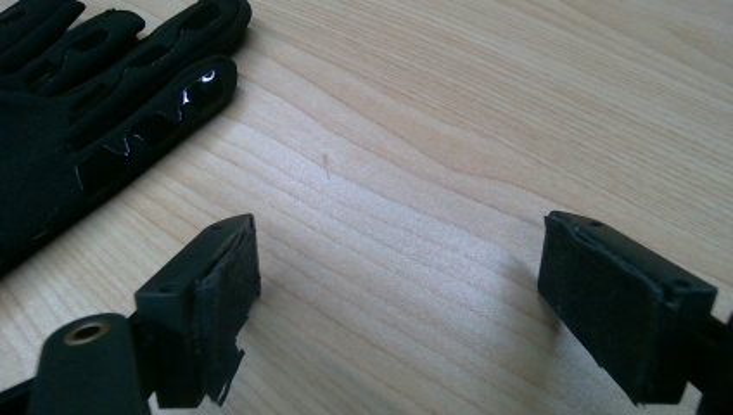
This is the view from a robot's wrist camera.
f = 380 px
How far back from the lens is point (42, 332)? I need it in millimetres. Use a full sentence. The estimated depth of point (42, 332) from the camera is 97 millimetres.
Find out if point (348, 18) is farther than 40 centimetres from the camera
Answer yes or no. No.
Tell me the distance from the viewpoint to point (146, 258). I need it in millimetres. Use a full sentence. The camera sees point (146, 258) at a depth of 108 millimetres.
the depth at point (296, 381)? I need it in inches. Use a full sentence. The distance between the lens and point (296, 381) is 3.6 inches.
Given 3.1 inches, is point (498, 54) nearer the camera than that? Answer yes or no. No.
